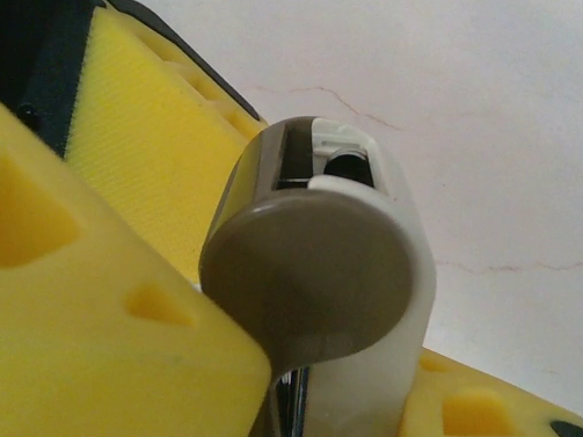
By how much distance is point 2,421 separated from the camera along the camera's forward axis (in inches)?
1.26

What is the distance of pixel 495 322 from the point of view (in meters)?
0.262

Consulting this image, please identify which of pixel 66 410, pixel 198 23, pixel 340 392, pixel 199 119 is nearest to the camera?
pixel 66 410

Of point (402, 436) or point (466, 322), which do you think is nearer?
point (402, 436)

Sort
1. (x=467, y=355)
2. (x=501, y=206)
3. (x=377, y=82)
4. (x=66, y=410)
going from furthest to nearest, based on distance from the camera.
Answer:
(x=377, y=82), (x=501, y=206), (x=467, y=355), (x=66, y=410)

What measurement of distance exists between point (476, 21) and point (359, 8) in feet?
0.318

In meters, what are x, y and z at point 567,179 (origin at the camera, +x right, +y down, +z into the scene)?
(0.183, -0.026, 0.291)

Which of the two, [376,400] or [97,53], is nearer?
[376,400]

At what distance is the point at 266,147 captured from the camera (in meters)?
0.068

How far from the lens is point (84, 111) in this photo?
0.306 feet

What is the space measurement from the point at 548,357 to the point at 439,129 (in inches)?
6.43

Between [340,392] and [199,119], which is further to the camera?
[199,119]

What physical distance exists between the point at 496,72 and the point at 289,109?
0.524ft

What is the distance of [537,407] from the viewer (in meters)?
0.066

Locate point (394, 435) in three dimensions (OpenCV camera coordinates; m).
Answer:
(0.014, 0.029, 0.060)

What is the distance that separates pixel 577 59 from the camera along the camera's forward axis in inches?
12.94

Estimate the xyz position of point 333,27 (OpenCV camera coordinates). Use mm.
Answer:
(35, -161, 376)

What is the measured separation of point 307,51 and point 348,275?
0.347 m

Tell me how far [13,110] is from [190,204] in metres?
0.045

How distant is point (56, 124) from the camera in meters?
0.096

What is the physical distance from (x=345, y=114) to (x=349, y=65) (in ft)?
0.156

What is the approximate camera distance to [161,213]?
93 mm

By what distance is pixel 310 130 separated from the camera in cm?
7.0
